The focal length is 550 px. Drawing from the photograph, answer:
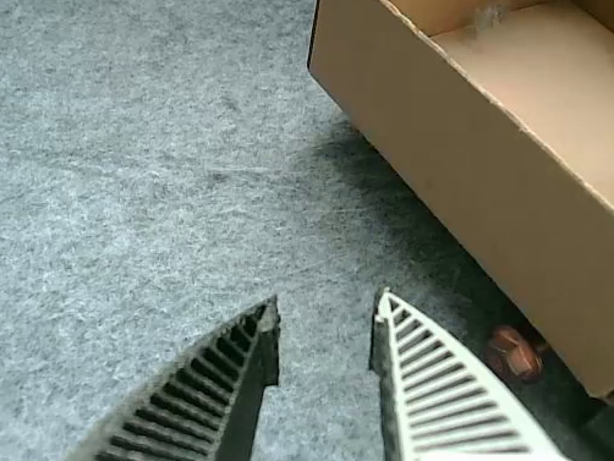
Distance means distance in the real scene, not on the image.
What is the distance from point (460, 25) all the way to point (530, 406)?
16.4 centimetres

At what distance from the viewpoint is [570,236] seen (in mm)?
141

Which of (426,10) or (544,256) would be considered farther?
(426,10)

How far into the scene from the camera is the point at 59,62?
255 mm

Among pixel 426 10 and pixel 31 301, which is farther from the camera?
pixel 426 10

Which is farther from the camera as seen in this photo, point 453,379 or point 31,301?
point 31,301

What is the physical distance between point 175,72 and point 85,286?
0.107 meters

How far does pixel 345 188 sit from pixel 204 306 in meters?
0.071

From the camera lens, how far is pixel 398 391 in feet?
0.303

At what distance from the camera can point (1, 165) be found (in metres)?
0.226

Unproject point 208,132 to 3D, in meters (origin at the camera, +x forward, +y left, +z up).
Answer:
(0.233, 0.042, 0.041)

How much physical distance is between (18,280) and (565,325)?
7.17 inches

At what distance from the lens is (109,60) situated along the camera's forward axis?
0.835ft

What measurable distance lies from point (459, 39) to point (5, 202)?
201 mm

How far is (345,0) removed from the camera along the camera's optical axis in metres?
0.183

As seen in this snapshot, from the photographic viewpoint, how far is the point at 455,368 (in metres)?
0.096

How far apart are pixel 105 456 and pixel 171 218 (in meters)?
0.136

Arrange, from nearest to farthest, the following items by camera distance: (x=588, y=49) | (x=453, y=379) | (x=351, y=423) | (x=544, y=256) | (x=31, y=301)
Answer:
(x=453, y=379) < (x=544, y=256) < (x=351, y=423) < (x=31, y=301) < (x=588, y=49)

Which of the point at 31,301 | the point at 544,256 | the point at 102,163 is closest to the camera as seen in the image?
the point at 544,256

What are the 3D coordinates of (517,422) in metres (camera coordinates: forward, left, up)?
(0.084, -0.032, -0.029)

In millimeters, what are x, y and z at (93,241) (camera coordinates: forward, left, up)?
(208, 80, -4)

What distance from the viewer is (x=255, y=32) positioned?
26.3 cm

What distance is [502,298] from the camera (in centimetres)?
19.4
